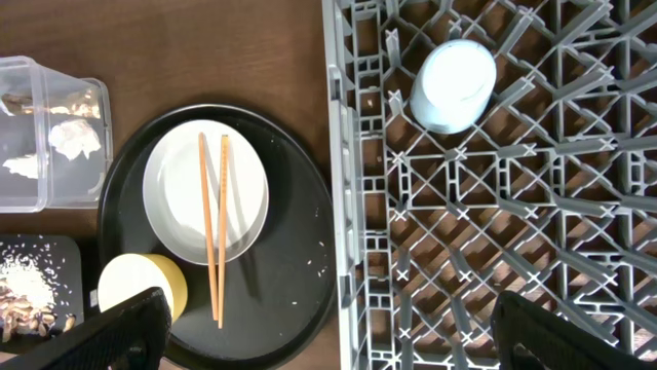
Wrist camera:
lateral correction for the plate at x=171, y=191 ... left
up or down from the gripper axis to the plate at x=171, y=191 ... down
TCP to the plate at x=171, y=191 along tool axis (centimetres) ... 34.3
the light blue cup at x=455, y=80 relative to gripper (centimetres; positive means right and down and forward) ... [+10.2, -3.7, +20.5]
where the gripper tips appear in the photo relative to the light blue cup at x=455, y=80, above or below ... below
